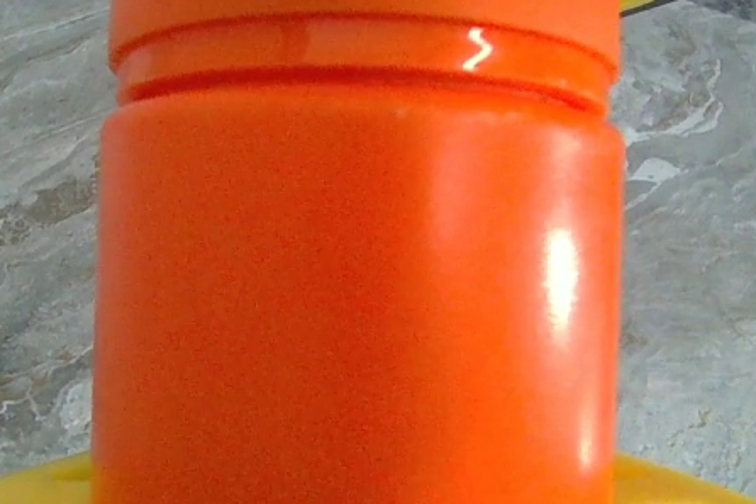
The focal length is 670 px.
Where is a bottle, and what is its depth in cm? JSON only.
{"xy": [360, 219], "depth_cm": 4.9}
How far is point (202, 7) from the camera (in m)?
0.055
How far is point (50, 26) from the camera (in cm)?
47.0
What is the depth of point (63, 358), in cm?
30.9
